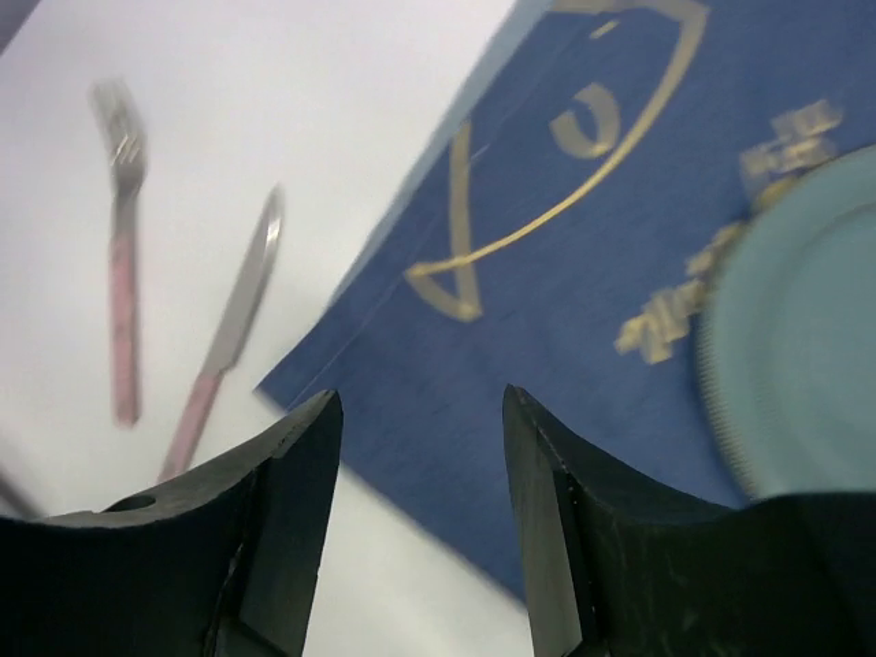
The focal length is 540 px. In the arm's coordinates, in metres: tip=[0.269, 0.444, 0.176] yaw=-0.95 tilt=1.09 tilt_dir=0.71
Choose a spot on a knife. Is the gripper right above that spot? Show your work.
Knife: pixel (244, 300)
Going straight down, the gripper lands at: (477, 422)
Offset right in the picture ~ -0.139 m
Offset up in the picture ~ 0.074 m
Picture right, in the arm's axes = (cos(yaw), sin(yaw)) = (cos(-0.95), sin(-0.95)) = (0.582, -0.813)
Picture up, in the arm's axes = (-sin(yaw), cos(yaw)) = (0.813, 0.582)
Move = offset right * picture right + offset up * picture up = -0.139 * (0.582, -0.813) + 0.074 * (0.813, 0.582) = (-0.021, 0.156) m
Target = tip + move = (0.269, 0.444) + (-0.021, 0.156) = (0.248, 0.600) m
Distance to move = sqrt((-0.021)**2 + 0.156**2) = 0.157 m
Lined up (within 0.02 m)? 0.157 >= 0.02, so no
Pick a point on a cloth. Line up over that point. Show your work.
Cloth: pixel (542, 266)
Going straight down, the gripper lands at: (477, 422)
Offset right in the picture ~ 0.037 m
Offset up in the picture ~ 0.083 m
Picture right, in the arm's axes = (cos(yaw), sin(yaw)) = (cos(-0.95), sin(-0.95)) = (0.582, -0.813)
Picture up, in the arm's axes = (-sin(yaw), cos(yaw)) = (0.813, 0.582)
Move = offset right * picture right + offset up * picture up = 0.037 * (0.582, -0.813) + 0.083 * (0.813, 0.582) = (0.089, 0.018) m
Target = tip + move = (0.269, 0.444) + (0.089, 0.018) = (0.358, 0.462) m
Distance to move = sqrt(0.089**2 + 0.018**2) = 0.091 m
Lined up before moving (within 0.02 m)? 0.091 >= 0.02, so no
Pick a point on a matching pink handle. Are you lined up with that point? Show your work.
Matching pink handle: pixel (123, 284)
Going straight down, the gripper lands at: (477, 422)
Offset right in the picture ~ -0.222 m
Offset up in the picture ~ 0.089 m
Picture right, in the arm's axes = (cos(yaw), sin(yaw)) = (cos(-0.95), sin(-0.95)) = (0.582, -0.813)
Picture up, in the arm's axes = (-sin(yaw), cos(yaw)) = (0.813, 0.582)
Move = offset right * picture right + offset up * picture up = -0.222 * (0.582, -0.813) + 0.089 * (0.813, 0.582) = (-0.057, 0.232) m
Target = tip + move = (0.269, 0.444) + (-0.057, 0.232) = (0.212, 0.676) m
Distance to move = sqrt((-0.057)**2 + 0.232**2) = 0.239 m
Lined up (within 0.02 m)? 0.239 >= 0.02, so no
